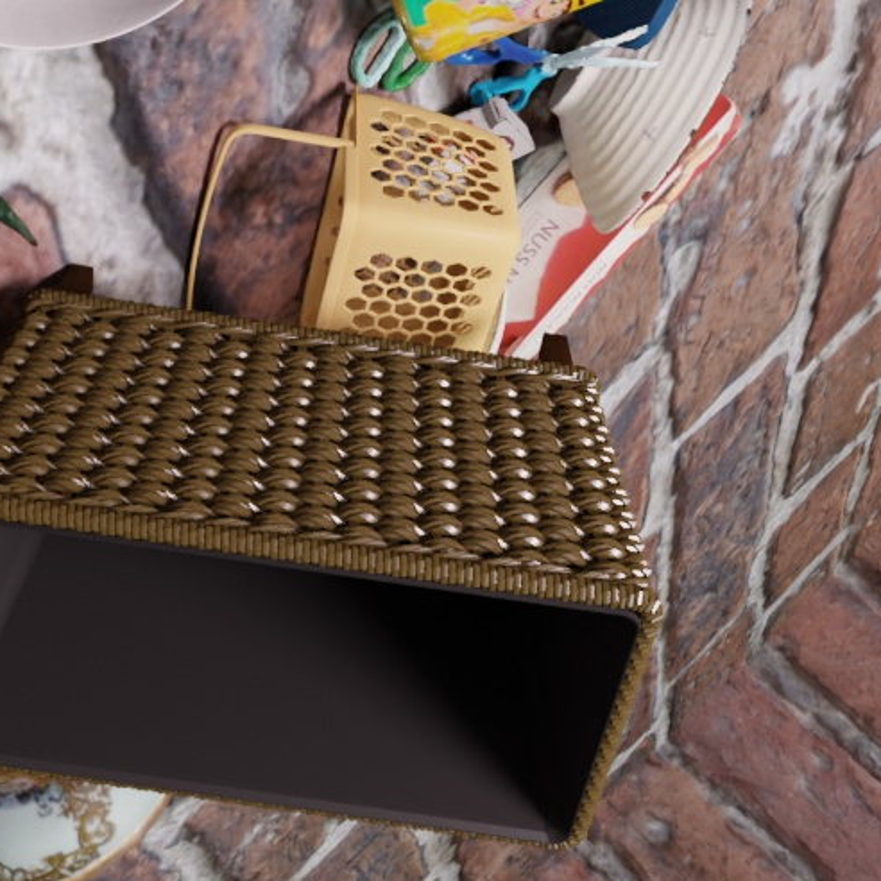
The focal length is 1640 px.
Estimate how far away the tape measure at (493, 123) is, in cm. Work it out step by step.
Edges: (471, 107), (532, 152)
Physical span parallel to the image plane ≈ 4.6 cm
Span in the image = sqrt((532 - 471)^2 + (152 - 107)^2) = 76 px
Distance = focal length * physical span / span in the image = 1640 * 4.6 / 76 = 99.3 cm
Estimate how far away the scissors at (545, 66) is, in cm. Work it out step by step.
Edges: (473, 84), (644, 34)
Physical span parallel to the image plane ≈ 10.4 cm
Span in the image = sqrt((644 - 473)^2 + (84 - 34)^2) = 178 px
Distance = focal length * physical span / span in the image = 1640 * 10.4 / 178 = 95.8 cm
